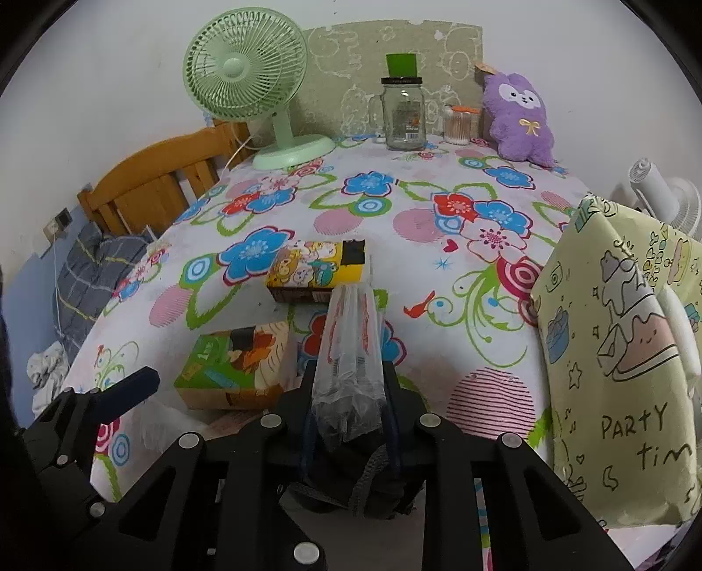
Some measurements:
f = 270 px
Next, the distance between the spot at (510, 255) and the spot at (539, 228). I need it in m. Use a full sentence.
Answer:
The 3D distance between the spot at (510, 255) and the spot at (539, 228) comes to 0.077 metres.
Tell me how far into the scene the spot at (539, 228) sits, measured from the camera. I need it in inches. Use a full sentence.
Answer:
From where the picture was taken, the spot at (539, 228) is about 9.3 inches away.
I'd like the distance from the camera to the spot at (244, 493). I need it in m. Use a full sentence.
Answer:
The distance from the camera to the spot at (244, 493) is 0.049 metres.
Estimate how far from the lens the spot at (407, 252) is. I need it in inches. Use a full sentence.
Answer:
In this image, the depth of the spot at (407, 252) is roughly 9.1 inches.
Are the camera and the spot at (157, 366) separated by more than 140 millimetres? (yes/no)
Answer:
yes
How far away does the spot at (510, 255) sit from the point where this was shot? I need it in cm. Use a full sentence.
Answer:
From the lens, the spot at (510, 255) is about 21.3 centimetres away.
